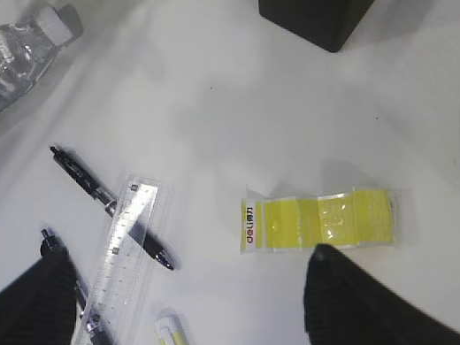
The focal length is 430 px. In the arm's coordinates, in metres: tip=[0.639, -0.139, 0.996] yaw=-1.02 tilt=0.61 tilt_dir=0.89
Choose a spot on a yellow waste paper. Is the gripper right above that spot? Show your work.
Yellow waste paper: pixel (355, 218)
Spot straight below the gripper: (243, 240)
Error right in the image ≈ 0.075 m
Error up in the image ≈ 0.015 m
Image right, in the arm's axes = (cos(yaw), sin(yaw)) = (cos(-1.02), sin(-1.02)) = (0.523, -0.852)
Image up, in the arm's axes = (-sin(yaw), cos(yaw)) = (0.852, 0.523)
Move = error right * image right + error up * image up = 0.075 * (0.523, -0.852) + 0.015 * (0.852, 0.523) = (0.052, -0.056) m
New position = tip + move = (0.639, -0.139) + (0.052, -0.056) = (0.691, -0.195) m
Distance to move = sqrt(0.052^2 + (-0.056)^2) = 0.076 m
Lined up (within 0.02 m)? 0.076 >= 0.02, so no
